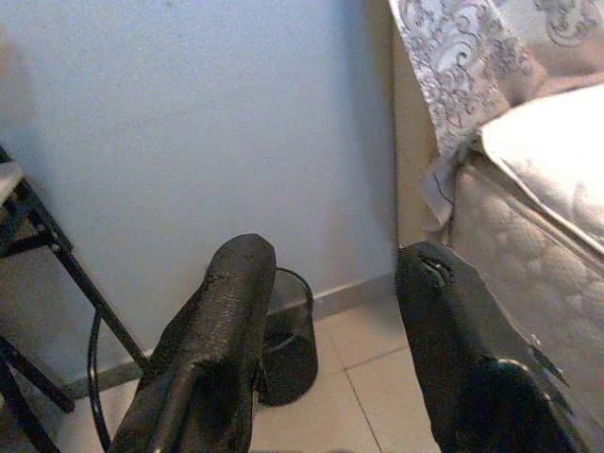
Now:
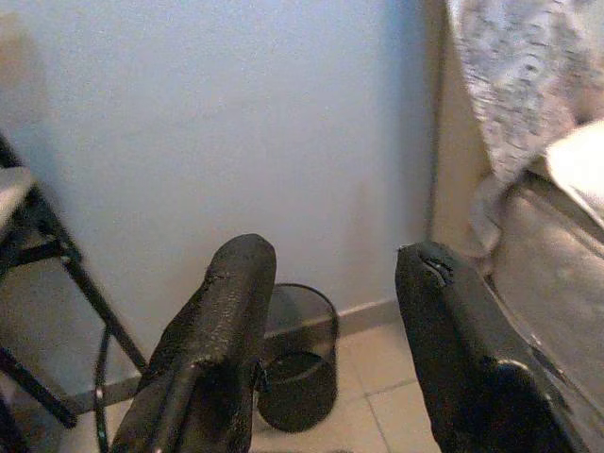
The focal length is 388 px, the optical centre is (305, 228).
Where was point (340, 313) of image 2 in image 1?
[318, 295]
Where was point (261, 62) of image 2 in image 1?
[229, 61]
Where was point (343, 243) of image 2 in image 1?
[317, 227]
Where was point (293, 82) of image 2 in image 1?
[259, 78]
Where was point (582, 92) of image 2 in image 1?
[512, 76]
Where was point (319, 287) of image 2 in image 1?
[297, 270]
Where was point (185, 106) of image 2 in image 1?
[161, 103]
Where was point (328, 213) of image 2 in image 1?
[301, 199]
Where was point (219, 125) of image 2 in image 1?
[194, 120]
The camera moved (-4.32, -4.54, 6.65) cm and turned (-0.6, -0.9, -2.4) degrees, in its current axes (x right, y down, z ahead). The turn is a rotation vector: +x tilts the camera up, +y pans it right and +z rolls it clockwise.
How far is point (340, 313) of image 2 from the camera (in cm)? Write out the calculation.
Match in image 1: (318, 295)
Lens distortion: small
With the camera's turn undone = (318, 295) rotated by (0.6, 0.9, 2.4) degrees = (321, 291)
Shift in y = 291 - 313 = -22 px
Pixels from centre = 291 - 228 = 63 px
Depth = (focal length × move down - pixels from centre × move ahead) / shift = (388 × (-4.54) - 63 × 6.65) / (-22) = (-1761.52 - 418.95) / (-22) = -2180.47 / (-22) = 99.1 cm
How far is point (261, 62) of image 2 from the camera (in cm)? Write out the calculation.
Match in image 1: (229, 61)
Lens distortion: small
With the camera's turn undone = (229, 61) rotated by (0.6, 0.9, 2.4) degrees = (242, 54)
Shift in x = 242 - 261 = -19 px
Pixels from centre = 242 - 305 = -63 px
Depth = (focal length × move right - pixels from centre × move ahead) / shift = (388 × (-4.32) - (-63) × 6.65) / (-19) = (-1676.16 - (-418.95)) / (-19) = -1257.21 / (-19) = 66.2 cm
